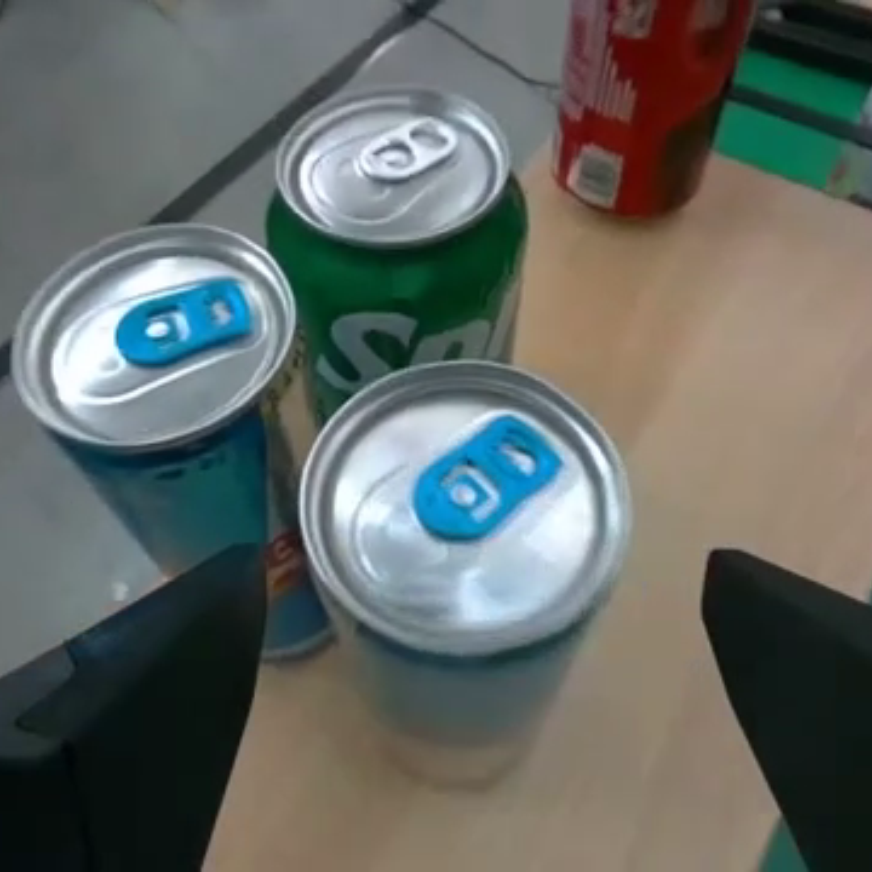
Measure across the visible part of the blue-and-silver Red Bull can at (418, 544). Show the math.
Real span ≈ 4.8 cm
Endpoints: (304, 483), (584, 633)
Apparent span = √((584 - 304)² + (633 - 483)²) = 318 px
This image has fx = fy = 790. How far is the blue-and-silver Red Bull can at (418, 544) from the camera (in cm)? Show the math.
Depth = focal length · real span / apparent span = 790 · 4.8 / 318 = 11.9 cm
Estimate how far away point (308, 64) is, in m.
1.99
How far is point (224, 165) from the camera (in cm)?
180.6
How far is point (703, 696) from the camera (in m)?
0.23
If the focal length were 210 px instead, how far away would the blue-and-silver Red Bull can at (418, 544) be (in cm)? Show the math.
Depth = focal length · real span / apparent span = 210 · 4.8 / 318 = 3.2 cm
